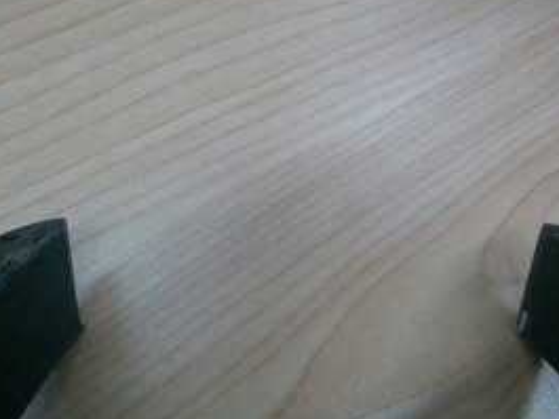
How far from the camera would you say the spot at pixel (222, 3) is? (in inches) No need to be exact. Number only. 5
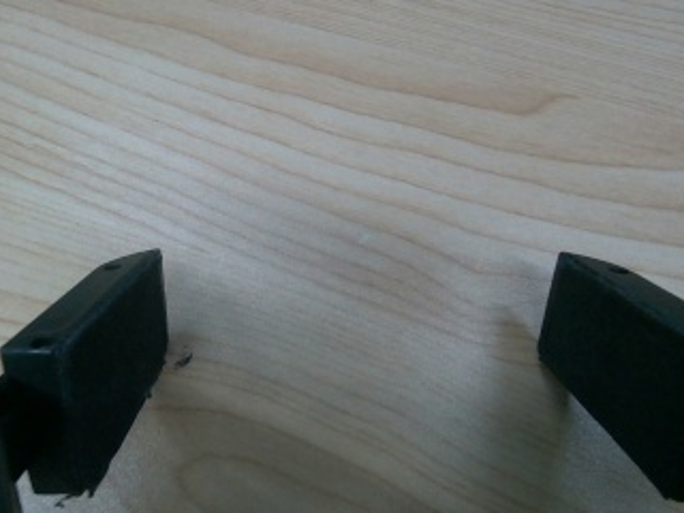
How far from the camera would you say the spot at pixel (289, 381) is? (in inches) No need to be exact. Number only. 4
